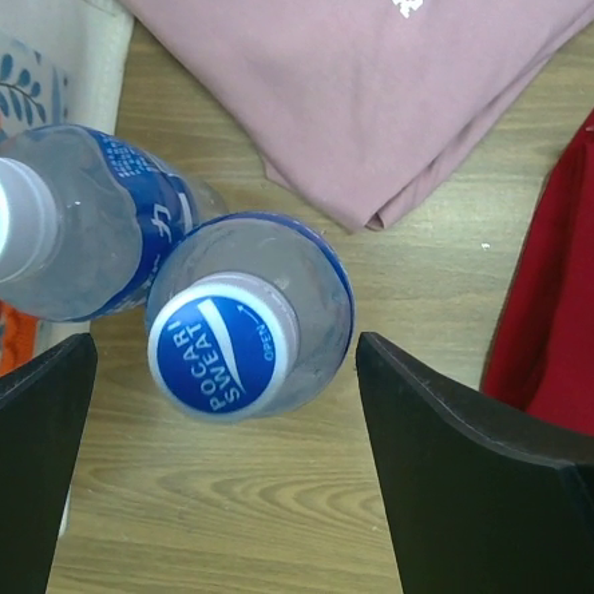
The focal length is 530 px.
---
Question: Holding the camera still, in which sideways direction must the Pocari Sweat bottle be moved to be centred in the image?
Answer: right

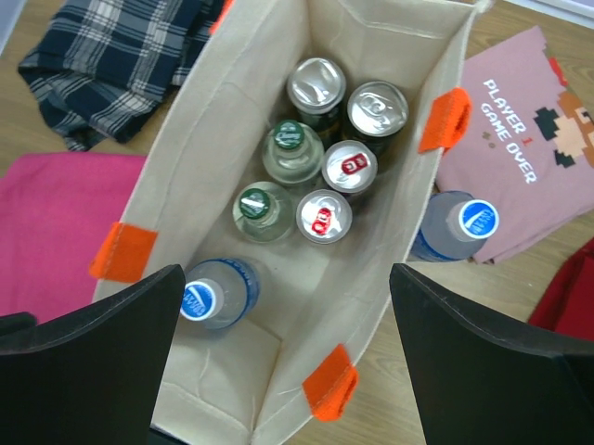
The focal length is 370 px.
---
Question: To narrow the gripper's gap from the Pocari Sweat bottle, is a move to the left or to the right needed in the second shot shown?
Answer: right

